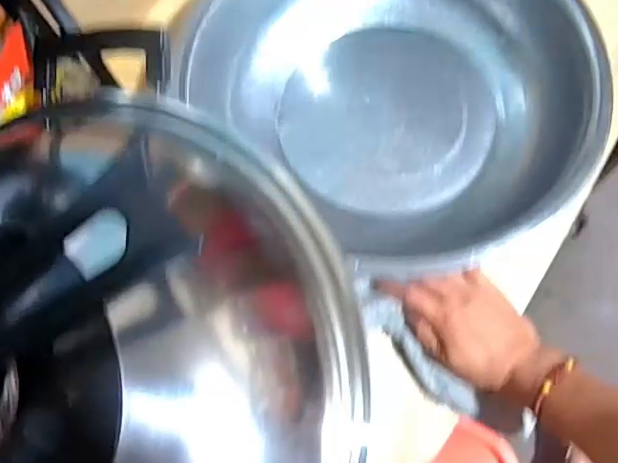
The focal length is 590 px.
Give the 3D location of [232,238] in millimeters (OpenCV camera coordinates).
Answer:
(-43, 4, 329)

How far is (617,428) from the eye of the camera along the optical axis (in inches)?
13.12

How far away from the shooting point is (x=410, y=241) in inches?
20.09

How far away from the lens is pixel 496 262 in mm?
508

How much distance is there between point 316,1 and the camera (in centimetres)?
60.3

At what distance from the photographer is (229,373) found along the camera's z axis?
279 mm

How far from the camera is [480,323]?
449mm

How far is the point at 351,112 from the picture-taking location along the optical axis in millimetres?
565

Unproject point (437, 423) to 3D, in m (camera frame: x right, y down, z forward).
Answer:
(0.107, 0.163, 0.472)

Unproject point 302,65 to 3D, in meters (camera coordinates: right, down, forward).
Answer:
(-0.010, -0.168, 0.580)

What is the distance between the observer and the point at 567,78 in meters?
0.474

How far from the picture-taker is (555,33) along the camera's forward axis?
0.478 meters
